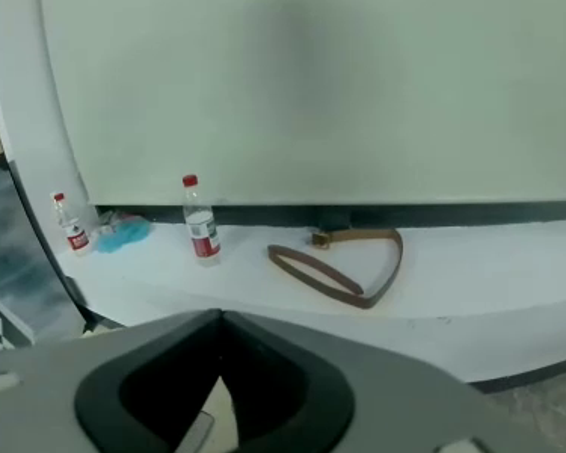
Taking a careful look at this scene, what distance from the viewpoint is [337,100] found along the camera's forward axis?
40.9 centimetres

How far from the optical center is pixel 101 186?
63.1 cm

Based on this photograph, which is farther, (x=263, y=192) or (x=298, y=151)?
(x=263, y=192)

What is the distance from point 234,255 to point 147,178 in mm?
349

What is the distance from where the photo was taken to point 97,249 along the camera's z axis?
607mm

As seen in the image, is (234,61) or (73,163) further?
(73,163)

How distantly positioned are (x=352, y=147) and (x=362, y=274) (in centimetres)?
25.7

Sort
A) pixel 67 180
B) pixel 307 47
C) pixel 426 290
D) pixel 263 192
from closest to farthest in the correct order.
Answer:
1. pixel 307 47
2. pixel 426 290
3. pixel 263 192
4. pixel 67 180

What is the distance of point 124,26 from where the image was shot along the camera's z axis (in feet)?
1.160

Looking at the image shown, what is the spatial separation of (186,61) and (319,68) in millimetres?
293

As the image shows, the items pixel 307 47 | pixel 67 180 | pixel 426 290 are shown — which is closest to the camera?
pixel 307 47

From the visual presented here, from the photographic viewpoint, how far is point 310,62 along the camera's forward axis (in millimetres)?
380

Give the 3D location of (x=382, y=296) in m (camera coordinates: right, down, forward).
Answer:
(0.189, 0.131, 0.428)

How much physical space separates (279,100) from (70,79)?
0.710 m

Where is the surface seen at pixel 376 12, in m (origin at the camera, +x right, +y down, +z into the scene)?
(0.197, -0.372, 0.314)

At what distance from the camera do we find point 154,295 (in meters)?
0.500

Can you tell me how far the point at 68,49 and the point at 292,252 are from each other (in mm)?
927

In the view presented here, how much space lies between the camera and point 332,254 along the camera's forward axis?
0.545 m

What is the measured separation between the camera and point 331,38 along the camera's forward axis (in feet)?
1.152

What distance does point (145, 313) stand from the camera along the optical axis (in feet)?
1.836

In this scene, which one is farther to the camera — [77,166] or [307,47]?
[77,166]

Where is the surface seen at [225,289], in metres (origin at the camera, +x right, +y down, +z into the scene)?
(-0.119, 0.137, 0.475)

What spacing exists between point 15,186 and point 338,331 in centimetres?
101.2
